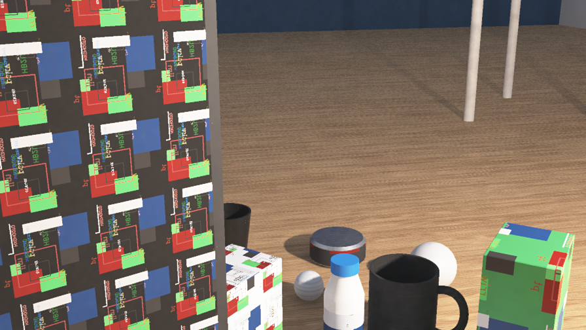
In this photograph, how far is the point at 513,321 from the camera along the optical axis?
2.020 ft

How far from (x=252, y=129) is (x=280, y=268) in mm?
1127

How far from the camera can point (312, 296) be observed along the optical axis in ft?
2.813

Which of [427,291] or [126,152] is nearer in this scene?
[126,152]

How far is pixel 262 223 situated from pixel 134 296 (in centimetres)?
68.6

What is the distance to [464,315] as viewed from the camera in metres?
0.729

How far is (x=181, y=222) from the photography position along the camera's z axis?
0.455 meters

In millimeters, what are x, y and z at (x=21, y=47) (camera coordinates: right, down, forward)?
(-151, -65, 366)

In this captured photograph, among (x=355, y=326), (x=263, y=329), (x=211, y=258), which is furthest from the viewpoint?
(x=355, y=326)

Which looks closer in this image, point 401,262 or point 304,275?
point 401,262

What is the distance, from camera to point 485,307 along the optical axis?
0.626m

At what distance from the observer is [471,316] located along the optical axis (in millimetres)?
834

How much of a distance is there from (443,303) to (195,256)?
49.3cm

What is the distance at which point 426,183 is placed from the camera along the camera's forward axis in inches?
52.28

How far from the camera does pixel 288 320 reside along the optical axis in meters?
0.827

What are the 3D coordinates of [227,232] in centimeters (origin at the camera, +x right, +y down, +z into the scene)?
(-9.3, 9.6, 93.9)

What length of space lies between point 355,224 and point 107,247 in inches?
28.93
